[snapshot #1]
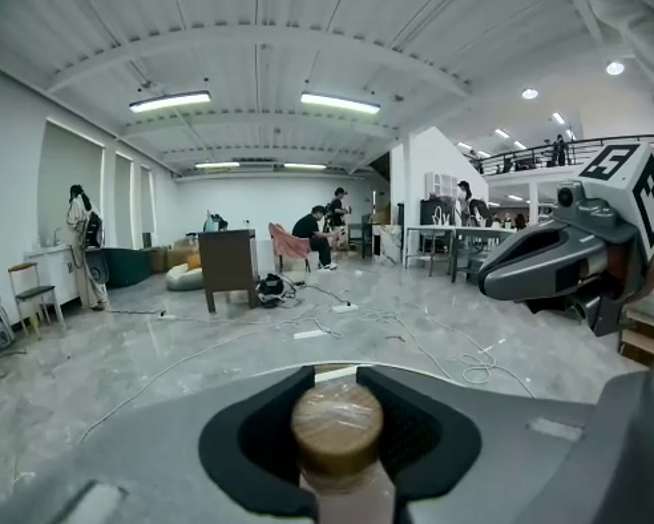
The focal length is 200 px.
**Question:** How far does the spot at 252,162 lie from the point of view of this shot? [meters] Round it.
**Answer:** 5.0 metres

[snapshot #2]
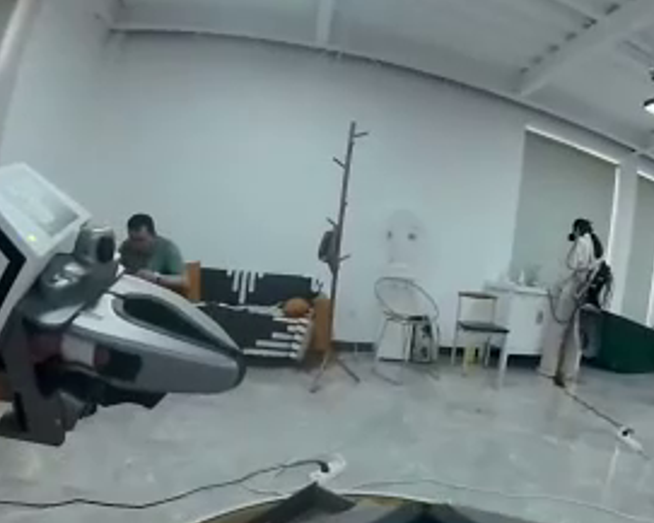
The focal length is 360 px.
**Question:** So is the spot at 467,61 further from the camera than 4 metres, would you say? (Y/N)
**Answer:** N

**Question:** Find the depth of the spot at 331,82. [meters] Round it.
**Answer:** 3.4 metres

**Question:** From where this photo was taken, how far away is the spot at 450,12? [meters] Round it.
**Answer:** 2.6 metres

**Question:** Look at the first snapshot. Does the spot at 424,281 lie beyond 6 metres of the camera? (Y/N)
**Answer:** N

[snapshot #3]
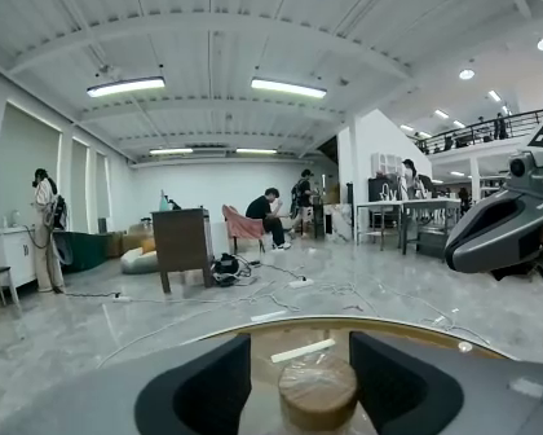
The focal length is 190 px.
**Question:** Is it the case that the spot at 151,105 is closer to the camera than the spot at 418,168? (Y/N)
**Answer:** Y

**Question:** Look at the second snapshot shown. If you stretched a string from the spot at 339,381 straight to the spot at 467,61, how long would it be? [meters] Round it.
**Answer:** 3.1 metres

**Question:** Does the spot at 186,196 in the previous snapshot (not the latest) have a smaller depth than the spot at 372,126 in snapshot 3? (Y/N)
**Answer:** Y

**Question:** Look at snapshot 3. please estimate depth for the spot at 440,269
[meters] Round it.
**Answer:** 1.6 metres

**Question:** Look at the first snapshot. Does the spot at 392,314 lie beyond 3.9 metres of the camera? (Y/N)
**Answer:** N

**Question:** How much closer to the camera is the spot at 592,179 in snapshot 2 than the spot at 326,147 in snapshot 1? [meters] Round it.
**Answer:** 1.3 metres

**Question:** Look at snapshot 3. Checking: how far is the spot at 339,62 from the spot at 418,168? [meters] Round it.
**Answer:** 4.8 metres

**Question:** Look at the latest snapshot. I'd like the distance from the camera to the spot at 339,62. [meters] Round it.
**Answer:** 2.5 metres

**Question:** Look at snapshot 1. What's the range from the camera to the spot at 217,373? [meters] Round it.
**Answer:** 0.9 metres

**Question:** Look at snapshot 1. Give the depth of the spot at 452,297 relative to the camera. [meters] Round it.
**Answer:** 2.0 metres

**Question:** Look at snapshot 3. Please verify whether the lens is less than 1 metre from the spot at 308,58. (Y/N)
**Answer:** N

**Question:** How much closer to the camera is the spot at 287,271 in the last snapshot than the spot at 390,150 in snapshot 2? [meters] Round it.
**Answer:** 1.2 metres

